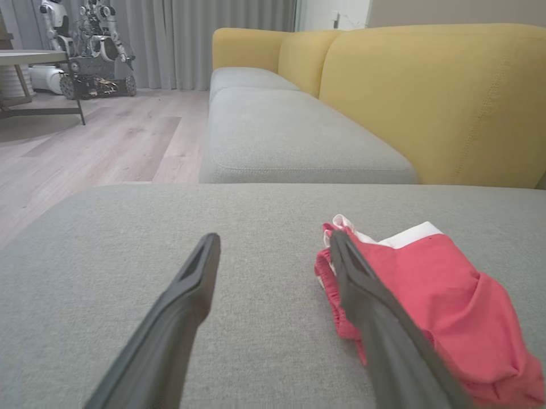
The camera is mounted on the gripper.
From the viewpoint of this photo, the spot at pixel (111, 74) is 111.9 inches away.
The camera sees the spot at pixel (362, 70) at a depth of 44.5 inches.
Checking the spot at pixel (377, 346) against the spot at pixel (253, 310), the farther from the camera turns out to be the spot at pixel (253, 310).
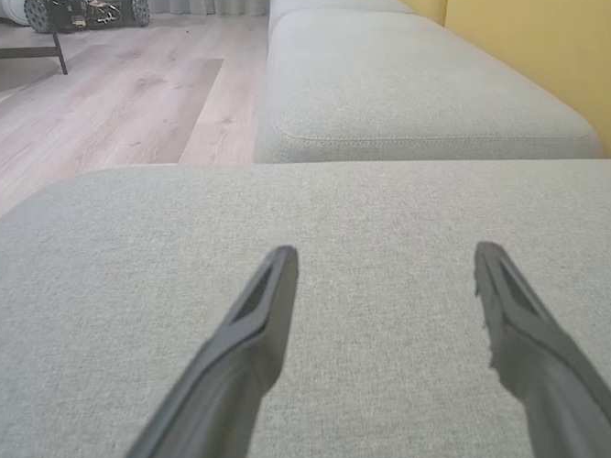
From the viewpoint of this photo, the spot at pixel (309, 101) is 28.1 inches away.
The camera sees the spot at pixel (43, 91) at a depth of 75.1 inches.
Checking the spot at pixel (582, 295) against the spot at pixel (214, 268), the farther from the camera turns out to be the spot at pixel (214, 268).
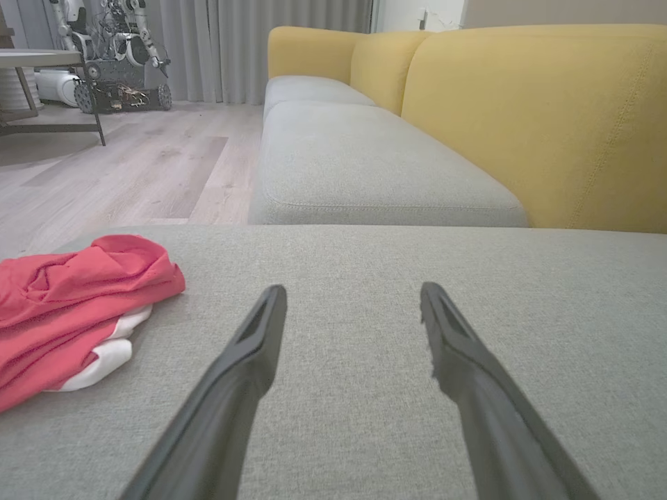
From the viewpoint of this photo, the spot at pixel (189, 84) is 131.4 inches away.
The camera sees the spot at pixel (549, 205) at a depth of 27.0 inches.
Checking the spot at pixel (40, 344) against the spot at pixel (364, 70), the farther from the camera turns out to be the spot at pixel (364, 70).
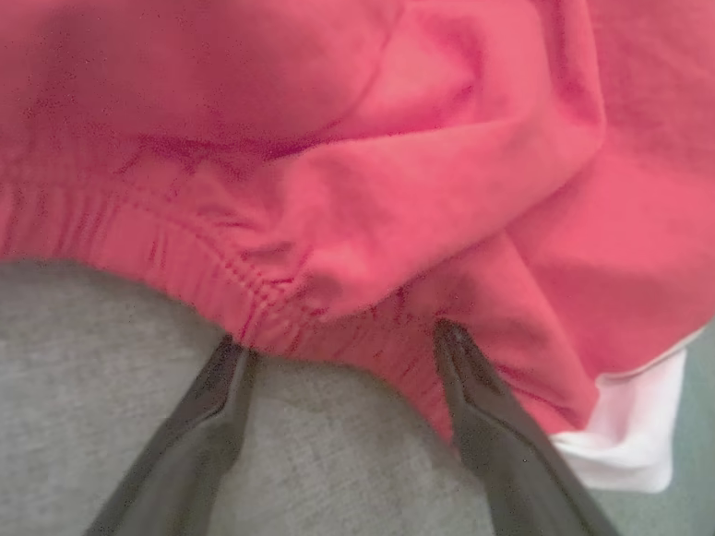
From the viewpoint of this photo, the spot at pixel (591, 148) is 4.7 inches away.
The camera sees the spot at pixel (41, 353) at a depth of 3.0 inches.
Checking the spot at pixel (656, 372) against the spot at pixel (137, 392), the farther from the camera turns out to be the spot at pixel (656, 372).
